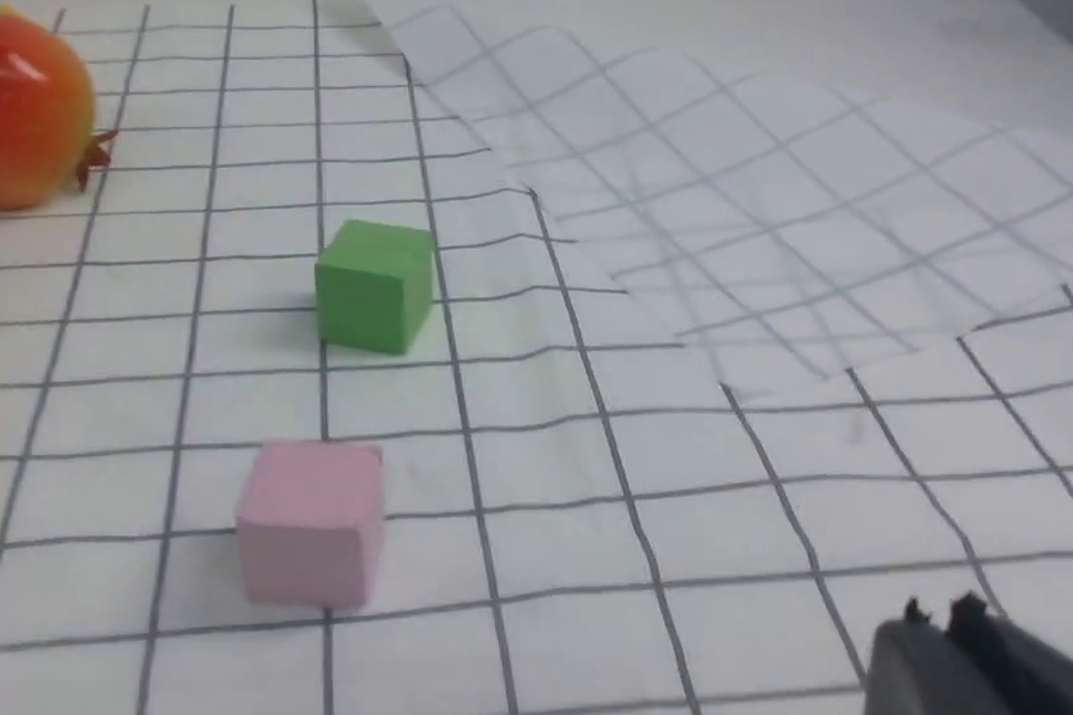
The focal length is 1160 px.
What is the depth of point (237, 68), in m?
0.611
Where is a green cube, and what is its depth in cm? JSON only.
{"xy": [374, 267], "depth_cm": 40.5}
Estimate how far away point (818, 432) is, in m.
0.387
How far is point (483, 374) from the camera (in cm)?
41.2
